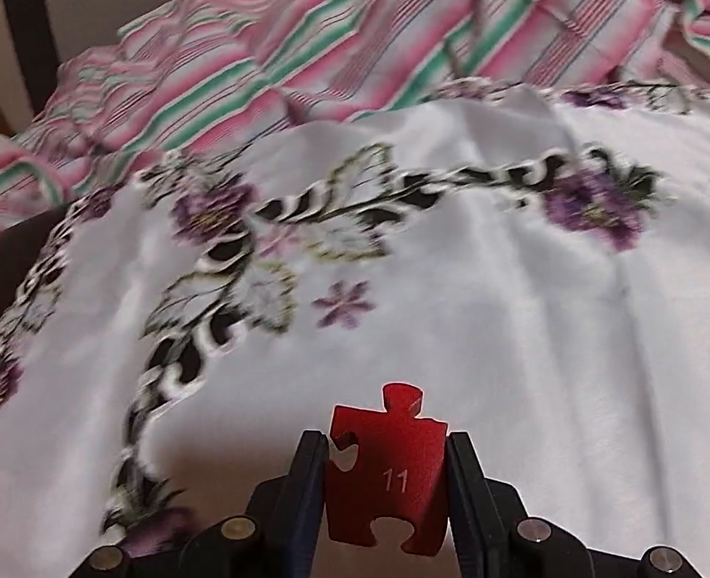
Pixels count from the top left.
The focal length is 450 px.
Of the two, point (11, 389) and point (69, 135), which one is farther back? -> Point (69, 135).
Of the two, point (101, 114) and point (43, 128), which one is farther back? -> Point (43, 128).
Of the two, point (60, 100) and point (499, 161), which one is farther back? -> Point (60, 100).
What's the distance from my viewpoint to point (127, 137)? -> 0.483 meters.
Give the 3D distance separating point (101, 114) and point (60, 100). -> 0.360 meters.
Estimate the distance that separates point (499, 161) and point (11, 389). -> 0.342 meters.
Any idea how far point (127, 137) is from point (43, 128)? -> 0.300 meters.
